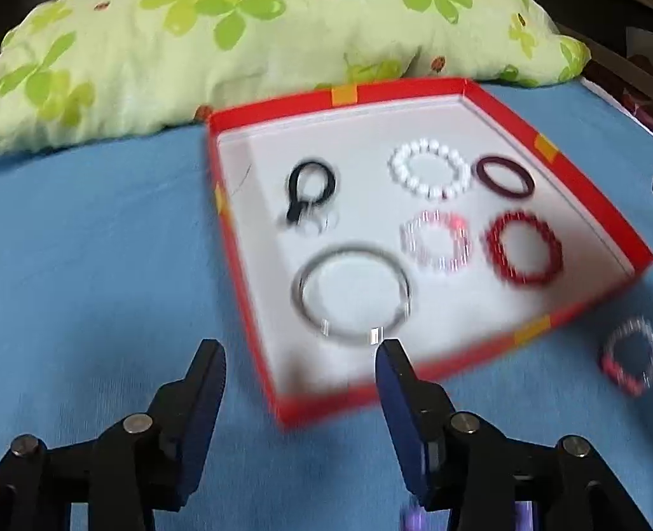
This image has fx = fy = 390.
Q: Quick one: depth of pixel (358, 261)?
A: roughly 9.2 in
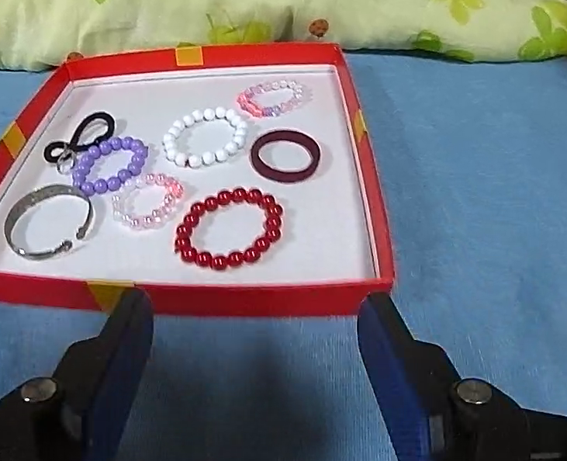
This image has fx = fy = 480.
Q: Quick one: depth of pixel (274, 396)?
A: roughly 8.5 in
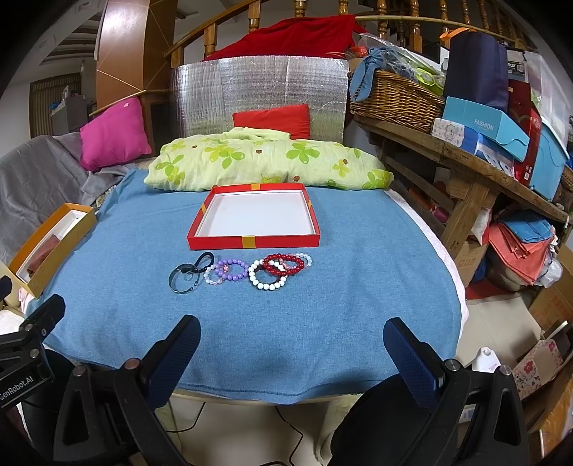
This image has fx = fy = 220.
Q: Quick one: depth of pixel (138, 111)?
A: roughly 28.7 in
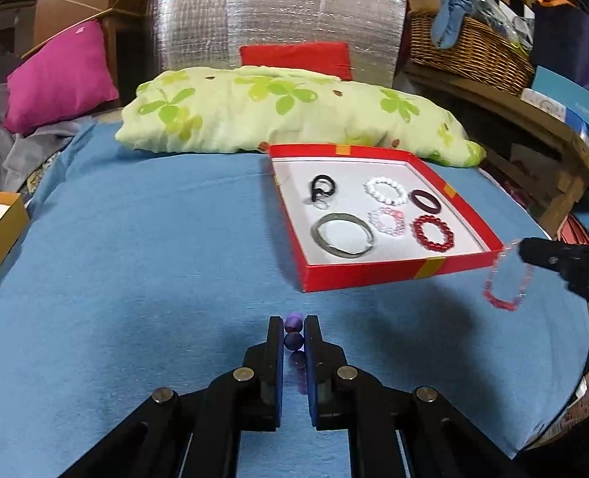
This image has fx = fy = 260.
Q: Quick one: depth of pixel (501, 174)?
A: roughly 28.7 in
